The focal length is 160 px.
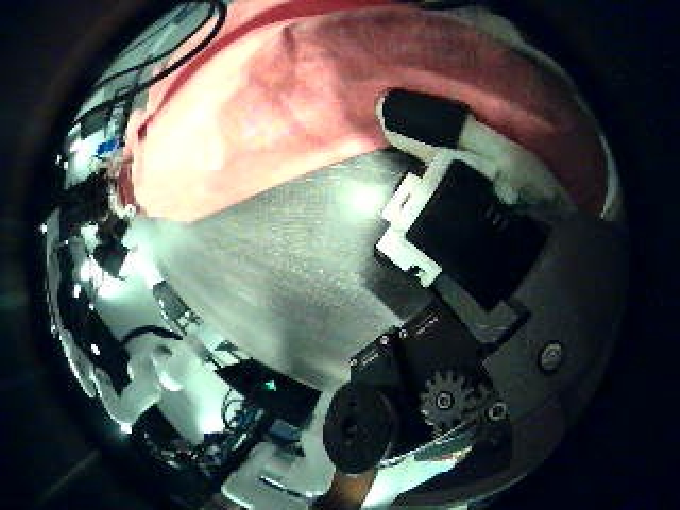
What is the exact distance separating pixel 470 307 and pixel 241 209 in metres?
0.18

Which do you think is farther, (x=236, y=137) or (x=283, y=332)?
(x=283, y=332)

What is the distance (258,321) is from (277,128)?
20.3 centimetres

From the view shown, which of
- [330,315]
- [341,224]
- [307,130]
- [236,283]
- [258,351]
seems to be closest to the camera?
[307,130]

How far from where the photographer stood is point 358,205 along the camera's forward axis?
8.1 cm

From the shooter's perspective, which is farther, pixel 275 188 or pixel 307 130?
pixel 275 188

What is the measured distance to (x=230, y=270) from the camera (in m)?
0.15

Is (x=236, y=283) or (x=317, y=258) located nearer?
(x=317, y=258)

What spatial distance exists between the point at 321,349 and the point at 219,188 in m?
0.17

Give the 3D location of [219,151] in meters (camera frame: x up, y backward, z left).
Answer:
(0.061, -0.076, 0.071)

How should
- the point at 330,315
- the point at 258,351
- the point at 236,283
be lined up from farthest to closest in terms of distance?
1. the point at 258,351
2. the point at 236,283
3. the point at 330,315

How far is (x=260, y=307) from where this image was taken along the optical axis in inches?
6.37

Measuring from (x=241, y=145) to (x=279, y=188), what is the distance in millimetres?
34

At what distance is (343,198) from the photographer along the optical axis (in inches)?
3.23

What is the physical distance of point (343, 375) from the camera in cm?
17.3

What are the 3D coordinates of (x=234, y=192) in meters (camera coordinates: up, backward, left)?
(0.036, -0.086, 0.062)

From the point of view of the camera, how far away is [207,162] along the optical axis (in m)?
0.08

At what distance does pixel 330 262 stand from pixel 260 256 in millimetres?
62

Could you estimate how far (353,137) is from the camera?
0.191 ft

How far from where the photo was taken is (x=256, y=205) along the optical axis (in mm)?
104

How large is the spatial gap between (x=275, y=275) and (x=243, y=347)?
0.27 meters

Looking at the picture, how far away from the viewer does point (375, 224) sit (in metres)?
0.08

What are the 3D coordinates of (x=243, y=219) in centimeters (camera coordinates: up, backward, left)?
(2.4, -11.5, 7.2)
